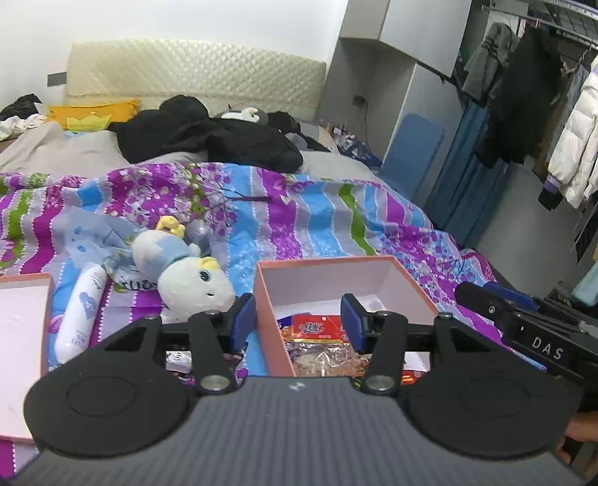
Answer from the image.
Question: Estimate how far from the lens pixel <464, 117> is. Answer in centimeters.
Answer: 196.0

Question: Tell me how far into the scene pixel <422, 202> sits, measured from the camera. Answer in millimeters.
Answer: 2457

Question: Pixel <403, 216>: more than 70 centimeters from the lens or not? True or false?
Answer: true

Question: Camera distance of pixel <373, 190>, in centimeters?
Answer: 92.1

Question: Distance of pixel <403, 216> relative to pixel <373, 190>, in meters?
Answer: 0.143

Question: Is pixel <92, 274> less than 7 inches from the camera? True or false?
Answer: false

